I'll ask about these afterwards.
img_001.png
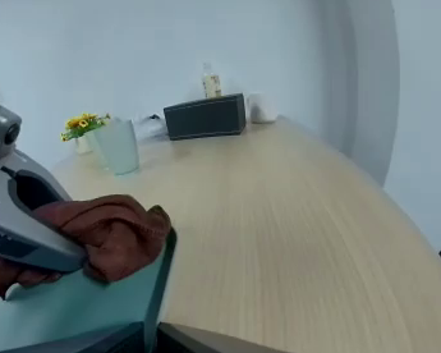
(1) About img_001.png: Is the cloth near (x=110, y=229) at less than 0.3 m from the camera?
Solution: yes
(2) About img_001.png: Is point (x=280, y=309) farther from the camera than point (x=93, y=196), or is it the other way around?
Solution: point (x=93, y=196)
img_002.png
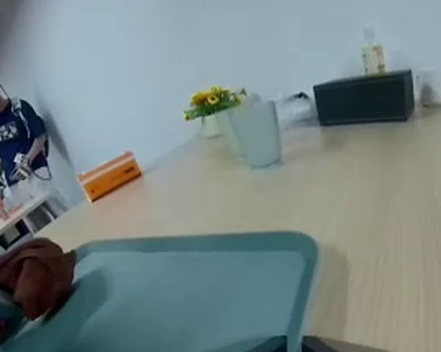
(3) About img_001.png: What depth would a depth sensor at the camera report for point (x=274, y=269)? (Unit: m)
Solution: roughly 0.138 m
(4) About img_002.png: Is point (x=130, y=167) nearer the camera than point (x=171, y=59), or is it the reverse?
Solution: point (x=130, y=167)
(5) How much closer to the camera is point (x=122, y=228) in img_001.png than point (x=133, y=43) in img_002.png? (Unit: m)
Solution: 1.086 m
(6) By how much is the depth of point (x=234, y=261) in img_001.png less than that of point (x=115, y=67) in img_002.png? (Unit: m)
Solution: 1.228 m
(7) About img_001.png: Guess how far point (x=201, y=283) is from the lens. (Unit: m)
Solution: roughly 0.126 m
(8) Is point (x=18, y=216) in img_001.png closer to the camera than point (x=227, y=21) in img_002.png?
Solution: yes
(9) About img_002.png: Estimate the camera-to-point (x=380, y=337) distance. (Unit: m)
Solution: roughly 0.092 m
